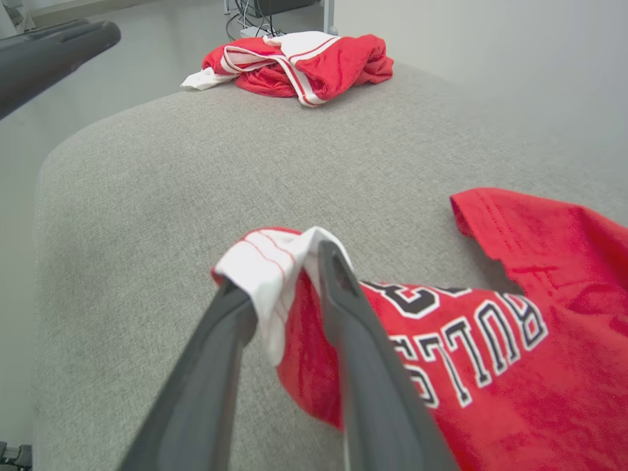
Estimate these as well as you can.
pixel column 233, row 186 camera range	253 mm
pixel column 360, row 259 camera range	201 mm
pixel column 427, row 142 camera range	294 mm
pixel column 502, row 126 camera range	325 mm
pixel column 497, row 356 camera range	125 mm
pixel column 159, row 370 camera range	164 mm
